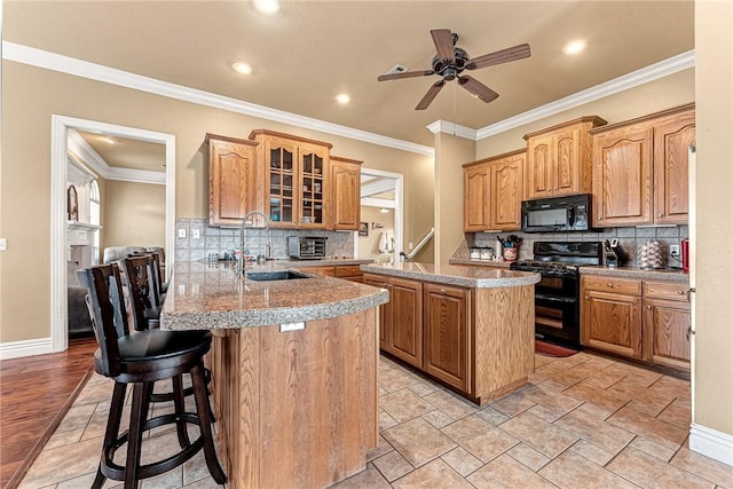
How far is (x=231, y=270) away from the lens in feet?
8.11

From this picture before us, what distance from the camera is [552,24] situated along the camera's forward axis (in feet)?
8.46

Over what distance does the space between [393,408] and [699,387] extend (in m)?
1.71

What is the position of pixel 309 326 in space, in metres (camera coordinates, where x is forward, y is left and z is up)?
(1.34, 0.24, -0.35)

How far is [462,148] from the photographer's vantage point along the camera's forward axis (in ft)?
16.2

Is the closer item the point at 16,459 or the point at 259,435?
the point at 259,435

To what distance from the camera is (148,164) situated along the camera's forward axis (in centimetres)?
693

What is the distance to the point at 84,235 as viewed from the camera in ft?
19.2

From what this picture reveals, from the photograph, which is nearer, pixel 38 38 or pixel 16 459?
pixel 16 459

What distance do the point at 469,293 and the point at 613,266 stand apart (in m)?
2.15

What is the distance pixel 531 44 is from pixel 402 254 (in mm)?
3232

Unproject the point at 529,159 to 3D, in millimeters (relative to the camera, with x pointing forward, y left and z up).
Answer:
(4031, -2067, 1073)

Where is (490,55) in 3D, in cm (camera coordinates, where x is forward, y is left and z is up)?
(235, -92, 139)

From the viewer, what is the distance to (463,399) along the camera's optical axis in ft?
7.45

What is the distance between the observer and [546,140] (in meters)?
3.84

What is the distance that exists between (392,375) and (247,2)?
311 cm

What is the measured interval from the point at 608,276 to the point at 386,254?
7.26m

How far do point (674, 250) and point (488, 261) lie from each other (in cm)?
184

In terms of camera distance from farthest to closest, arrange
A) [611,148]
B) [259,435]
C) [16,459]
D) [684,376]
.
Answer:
[611,148] → [684,376] → [16,459] → [259,435]

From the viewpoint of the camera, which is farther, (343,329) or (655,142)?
(655,142)

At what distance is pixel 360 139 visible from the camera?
5012 mm

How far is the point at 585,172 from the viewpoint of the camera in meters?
3.52

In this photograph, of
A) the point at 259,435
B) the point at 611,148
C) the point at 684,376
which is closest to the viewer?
the point at 259,435
